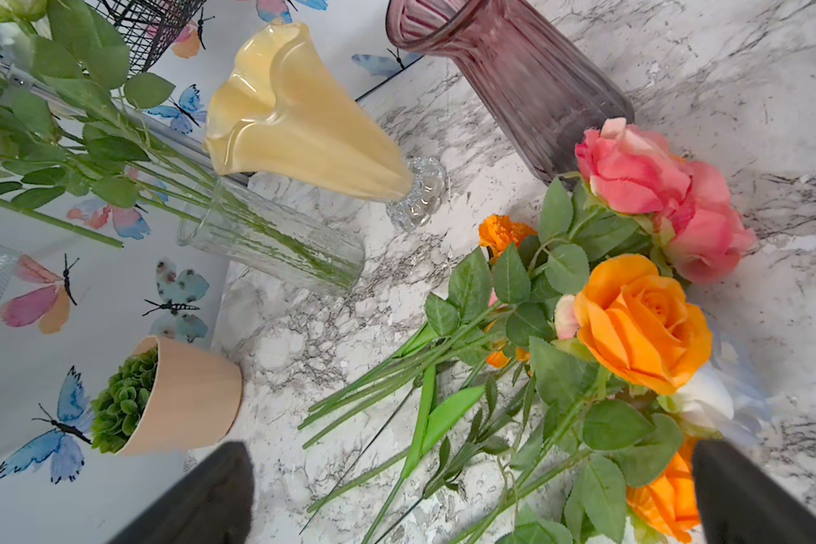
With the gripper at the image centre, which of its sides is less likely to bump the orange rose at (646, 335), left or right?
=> left
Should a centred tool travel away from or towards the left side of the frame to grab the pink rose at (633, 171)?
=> away from
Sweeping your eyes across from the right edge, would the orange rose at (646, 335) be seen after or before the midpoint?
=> before
